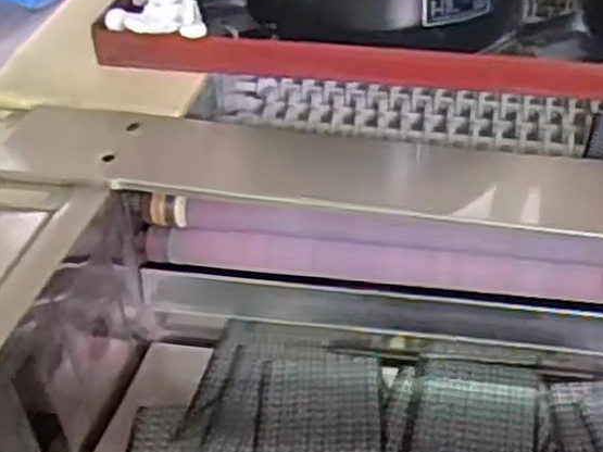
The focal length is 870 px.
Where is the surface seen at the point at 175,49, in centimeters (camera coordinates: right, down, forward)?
(-11.4, -16.3, 82.0)

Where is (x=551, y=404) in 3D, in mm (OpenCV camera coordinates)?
(208, 150, 712)

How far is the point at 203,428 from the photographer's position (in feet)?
2.420

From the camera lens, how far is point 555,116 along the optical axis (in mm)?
863

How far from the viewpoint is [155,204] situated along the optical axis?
29.41 inches

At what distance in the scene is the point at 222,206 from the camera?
2.434ft

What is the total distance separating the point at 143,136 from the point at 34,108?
0.094m

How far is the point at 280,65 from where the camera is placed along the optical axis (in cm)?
83.6

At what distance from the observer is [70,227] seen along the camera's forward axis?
0.697 m

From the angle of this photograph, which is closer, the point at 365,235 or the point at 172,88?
the point at 365,235

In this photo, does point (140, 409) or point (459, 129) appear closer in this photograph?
point (140, 409)

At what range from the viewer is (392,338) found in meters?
0.790

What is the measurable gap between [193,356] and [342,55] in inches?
12.81

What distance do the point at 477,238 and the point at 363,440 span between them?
187 mm

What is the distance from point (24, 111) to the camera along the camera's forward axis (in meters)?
0.808

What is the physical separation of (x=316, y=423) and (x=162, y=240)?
0.201 m

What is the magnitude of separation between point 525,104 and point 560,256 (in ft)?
0.826

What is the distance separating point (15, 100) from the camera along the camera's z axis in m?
0.820

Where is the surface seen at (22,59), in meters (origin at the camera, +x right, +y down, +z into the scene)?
(-0.267, -0.163, 0.891)

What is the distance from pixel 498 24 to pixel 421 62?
89 millimetres
